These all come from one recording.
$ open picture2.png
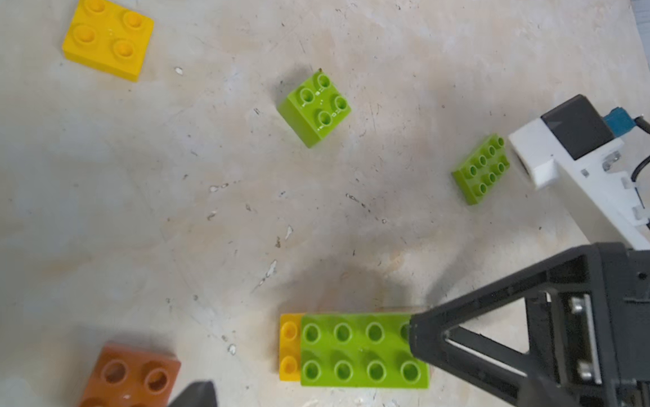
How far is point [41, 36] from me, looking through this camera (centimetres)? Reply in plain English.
Around 18.7 centimetres.

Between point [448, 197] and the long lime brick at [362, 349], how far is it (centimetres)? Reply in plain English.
That's roughly 14.2 centimetres.

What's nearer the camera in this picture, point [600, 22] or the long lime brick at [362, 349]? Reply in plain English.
The long lime brick at [362, 349] is closest.

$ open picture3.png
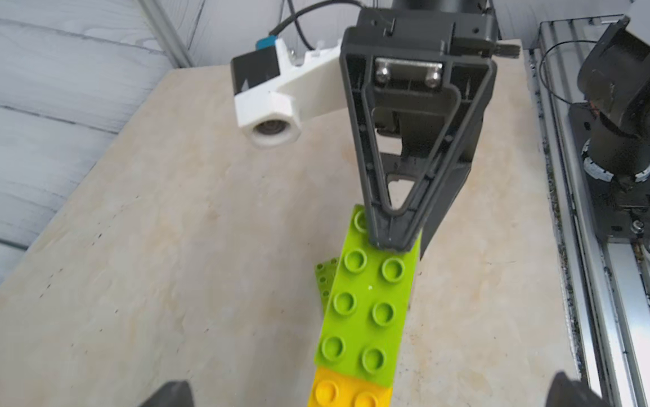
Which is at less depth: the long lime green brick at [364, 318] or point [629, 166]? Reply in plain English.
The nearer one is the long lime green brick at [364, 318].

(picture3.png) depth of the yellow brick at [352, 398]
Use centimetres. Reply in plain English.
Its depth is about 15.1 centimetres.

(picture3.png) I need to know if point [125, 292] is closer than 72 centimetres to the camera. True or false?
True.

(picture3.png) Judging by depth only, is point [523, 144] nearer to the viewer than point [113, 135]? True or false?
True.

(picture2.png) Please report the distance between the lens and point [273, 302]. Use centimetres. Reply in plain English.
About 21.7 centimetres.

